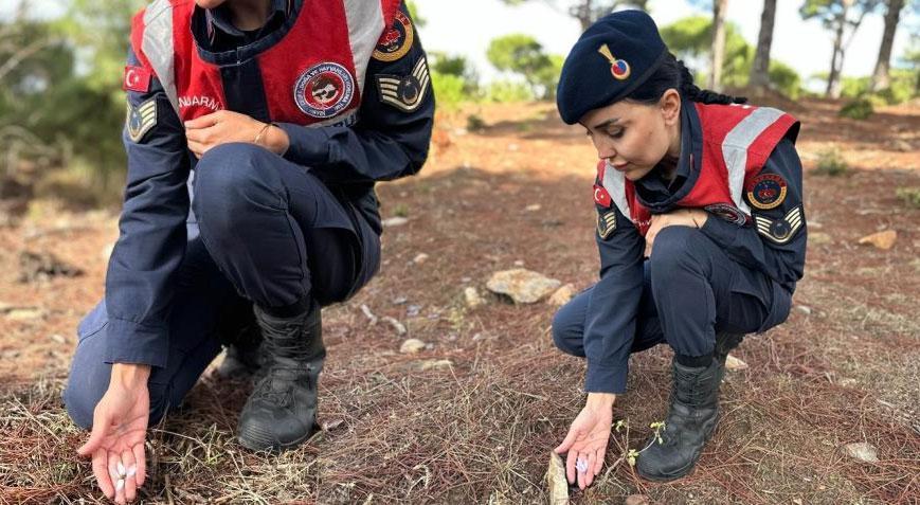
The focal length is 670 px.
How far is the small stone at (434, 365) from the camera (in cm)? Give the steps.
Edge pixels: (419, 366), (452, 363)
Real size ≈ 10.8 cm
Size in the image = √((452 - 419)² + (366 - 363)²) = 33 px
Distance = focal length × real size / size in the image = 670 × 10.8 / 33 = 219.3 cm
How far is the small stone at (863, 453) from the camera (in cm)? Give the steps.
Edge pixels: (844, 449), (877, 454)
Real size ≈ 8.0 cm
Size in the image = √((877 - 844)² + (454 - 449)²) = 33 px
Distance = focal length × real size / size in the image = 670 × 8.0 / 33 = 162.4 cm
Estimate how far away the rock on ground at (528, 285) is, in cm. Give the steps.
Edge pixels: (491, 274), (549, 296)
Real size ≈ 27.1 cm
Size in the image = √((549 - 491)² + (296 - 274)²) = 62 px
Distance = focal length × real size / size in the image = 670 × 27.1 / 62 = 292.9 cm
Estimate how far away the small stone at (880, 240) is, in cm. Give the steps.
Edge pixels: (858, 243), (897, 234)
Real size ≈ 20.2 cm
Size in the image = √((897 - 858)² + (243 - 234)²) = 40 px
Distance = focal length × real size / size in the image = 670 × 20.2 / 40 = 338.4 cm
